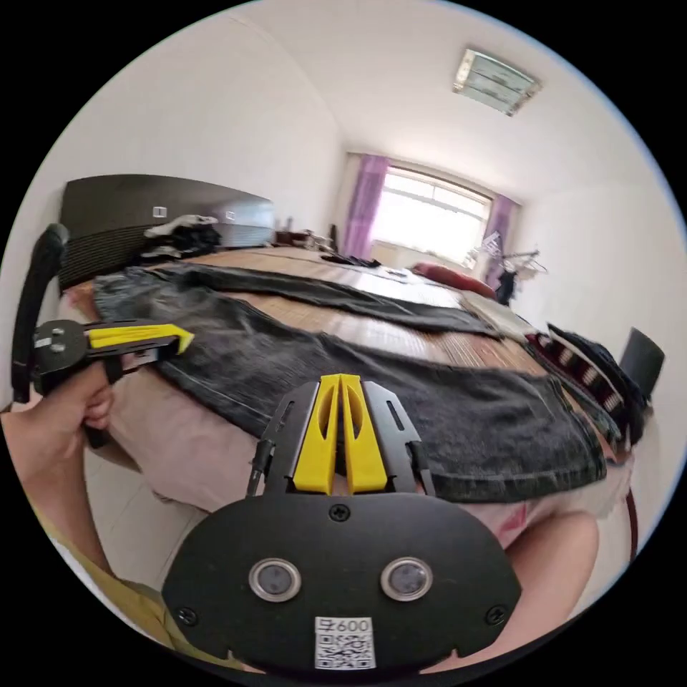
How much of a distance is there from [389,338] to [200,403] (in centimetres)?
31.9

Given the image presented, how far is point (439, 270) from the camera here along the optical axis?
1344 millimetres

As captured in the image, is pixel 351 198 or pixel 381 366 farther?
pixel 351 198

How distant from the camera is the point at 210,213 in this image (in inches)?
44.82

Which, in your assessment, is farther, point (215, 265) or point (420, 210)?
point (420, 210)

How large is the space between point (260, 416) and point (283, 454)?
0.369ft

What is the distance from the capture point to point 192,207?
0.96m

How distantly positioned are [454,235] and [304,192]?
3097 millimetres

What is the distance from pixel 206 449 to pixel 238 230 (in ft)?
6.60

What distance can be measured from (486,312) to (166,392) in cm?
87.9

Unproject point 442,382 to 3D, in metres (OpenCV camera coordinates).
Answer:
(0.138, 0.042, 0.260)

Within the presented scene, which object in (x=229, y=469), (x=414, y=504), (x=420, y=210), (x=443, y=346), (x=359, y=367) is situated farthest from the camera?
(x=420, y=210)

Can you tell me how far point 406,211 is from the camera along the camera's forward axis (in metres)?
3.49

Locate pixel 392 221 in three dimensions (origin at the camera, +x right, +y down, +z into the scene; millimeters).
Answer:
(1021, -2734, 3649)

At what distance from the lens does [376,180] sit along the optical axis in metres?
3.10

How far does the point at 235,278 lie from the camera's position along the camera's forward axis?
0.48 metres

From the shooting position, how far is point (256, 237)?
179.3 centimetres

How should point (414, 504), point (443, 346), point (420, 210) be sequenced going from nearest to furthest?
point (414, 504), point (443, 346), point (420, 210)

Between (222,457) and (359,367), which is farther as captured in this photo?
(359,367)

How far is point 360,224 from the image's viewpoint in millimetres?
3585

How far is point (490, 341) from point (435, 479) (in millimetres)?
411

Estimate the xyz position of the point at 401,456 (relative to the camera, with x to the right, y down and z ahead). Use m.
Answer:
(0.021, 0.038, 0.066)

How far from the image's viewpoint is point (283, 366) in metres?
0.23
